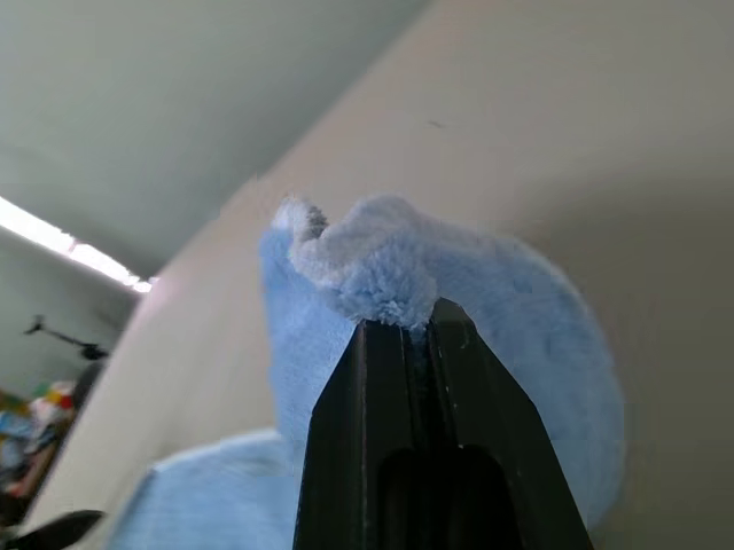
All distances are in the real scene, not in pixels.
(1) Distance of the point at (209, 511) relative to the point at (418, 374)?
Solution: 27.4 cm
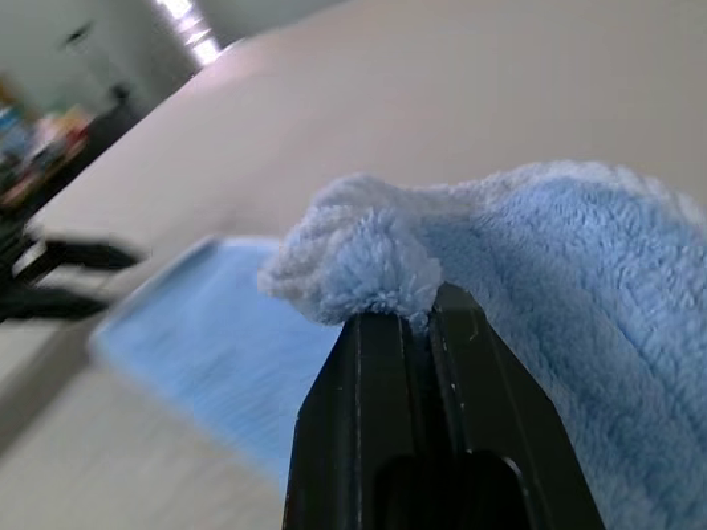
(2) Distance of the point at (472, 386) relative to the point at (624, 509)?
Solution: 3.5 cm
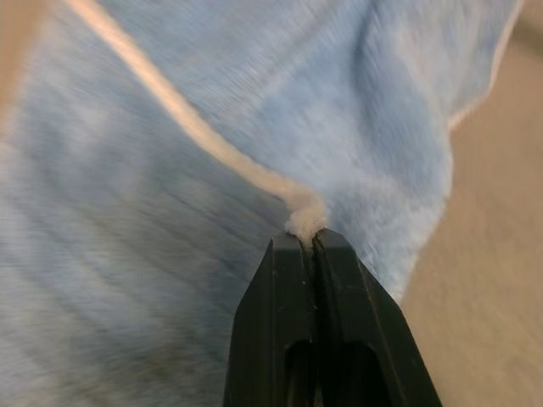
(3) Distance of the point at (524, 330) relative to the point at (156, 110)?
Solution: 19.0 cm
